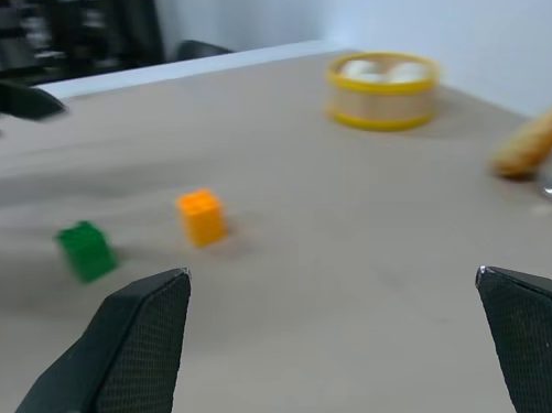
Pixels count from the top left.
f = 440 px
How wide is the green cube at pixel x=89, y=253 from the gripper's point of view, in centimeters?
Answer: About 3.2 centimeters.
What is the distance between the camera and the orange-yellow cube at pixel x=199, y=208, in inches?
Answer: About 15.0 inches.
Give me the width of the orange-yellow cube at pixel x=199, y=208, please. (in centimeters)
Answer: About 3.5 centimeters.
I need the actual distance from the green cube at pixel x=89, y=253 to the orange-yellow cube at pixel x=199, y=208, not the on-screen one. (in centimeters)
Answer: About 9.6 centimeters.
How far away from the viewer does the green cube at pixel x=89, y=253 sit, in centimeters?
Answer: About 35.2 centimeters.
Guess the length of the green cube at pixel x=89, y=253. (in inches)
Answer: About 1.8 inches.
